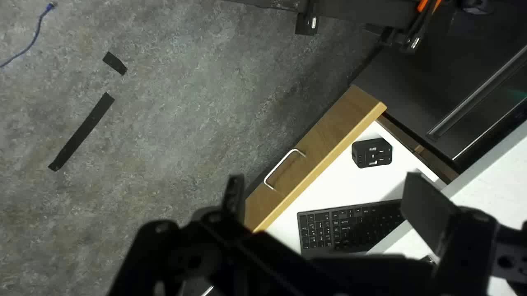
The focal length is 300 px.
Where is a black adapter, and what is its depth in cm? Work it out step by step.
Pixel: (372, 152)
Edge pixels: (352, 155), (392, 149)
Apparent span = sqrt((392 - 352)**2 + (155 - 149)**2) = 40 px
True span ~ 8.8 cm
Distance from the camera = focal length * true span / apparent span = 300 * 8.8 / 40 = 66.0 cm
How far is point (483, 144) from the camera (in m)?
0.643
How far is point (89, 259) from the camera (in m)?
1.698
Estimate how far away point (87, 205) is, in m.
1.563
